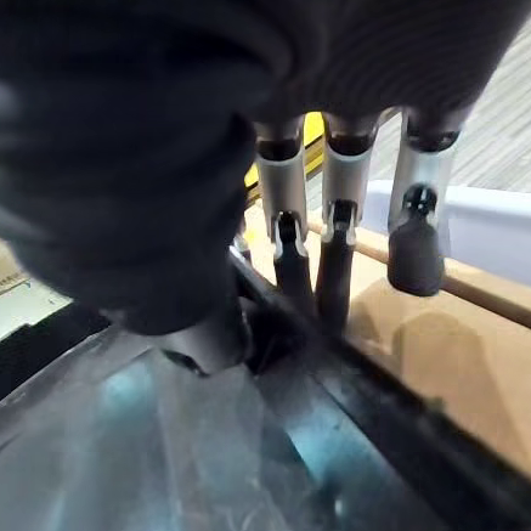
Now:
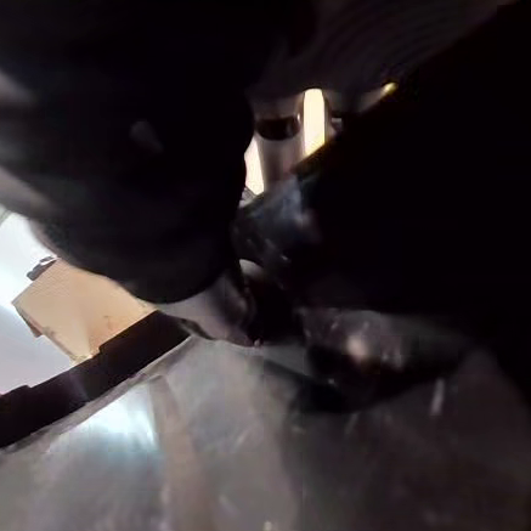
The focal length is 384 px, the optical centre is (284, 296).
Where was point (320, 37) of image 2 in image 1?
on the gripper
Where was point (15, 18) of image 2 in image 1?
on the gripper
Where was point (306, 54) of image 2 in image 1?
on the gripper
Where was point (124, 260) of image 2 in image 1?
on the gripper
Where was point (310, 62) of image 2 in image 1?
on the gripper
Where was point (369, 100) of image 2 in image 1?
on the gripper
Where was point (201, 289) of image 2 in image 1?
on the gripper
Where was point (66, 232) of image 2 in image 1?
on the gripper
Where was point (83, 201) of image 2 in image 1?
on the gripper
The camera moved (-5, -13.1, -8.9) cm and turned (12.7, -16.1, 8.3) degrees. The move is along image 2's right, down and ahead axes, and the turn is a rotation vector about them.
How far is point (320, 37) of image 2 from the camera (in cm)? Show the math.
Match in image 1: it moves with the camera, so can't triangulate
Depth ≈ 6.0 cm
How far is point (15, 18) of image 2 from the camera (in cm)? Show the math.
Match in image 1: it moves with the camera, so can't triangulate
Depth ≈ 3.5 cm
